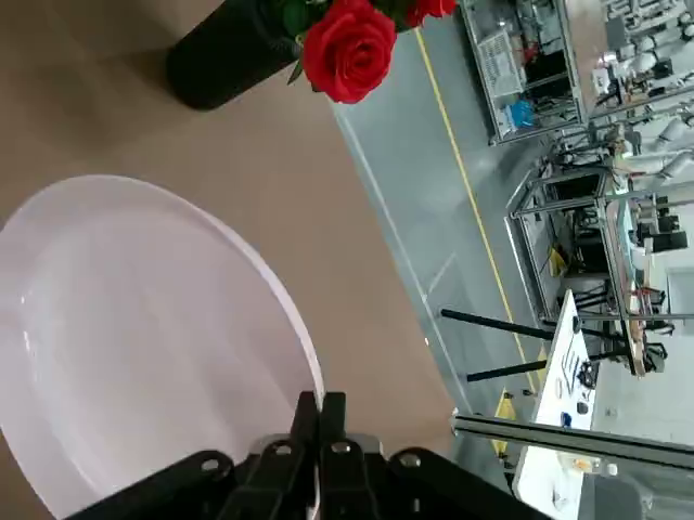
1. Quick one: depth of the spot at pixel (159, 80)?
55.9 centimetres
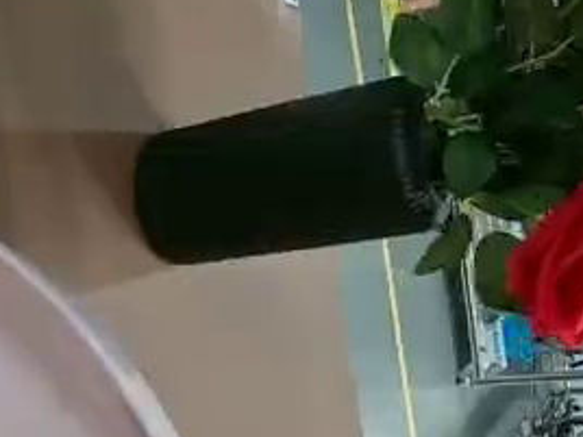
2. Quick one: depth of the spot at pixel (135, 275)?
55.9 centimetres
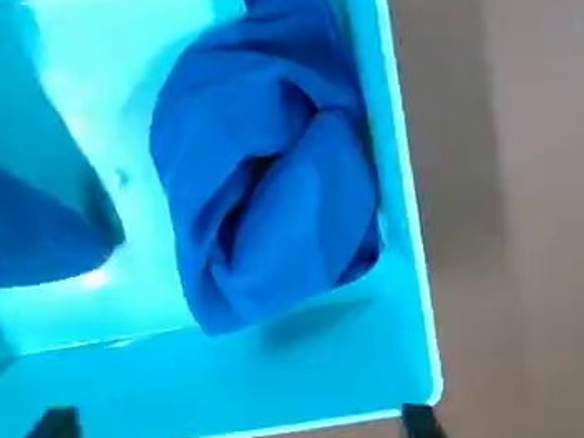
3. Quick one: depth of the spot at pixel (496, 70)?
35.8 centimetres
